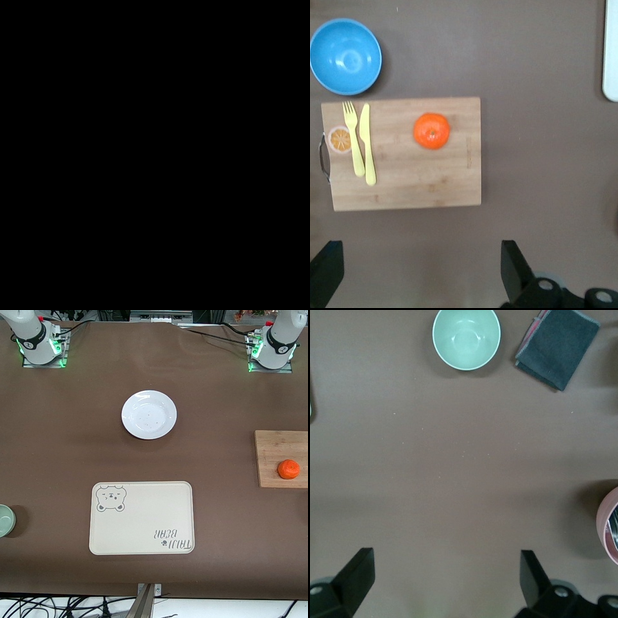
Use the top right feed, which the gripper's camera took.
Can you estimate how wide the orange @ <431, 130> actually is in cm? Roughly is fine. Leave out the unit.

7

What's the z-distance of the orange @ <431, 130> from the camera in cm? Roughly is fine. Leave out the unit.

50

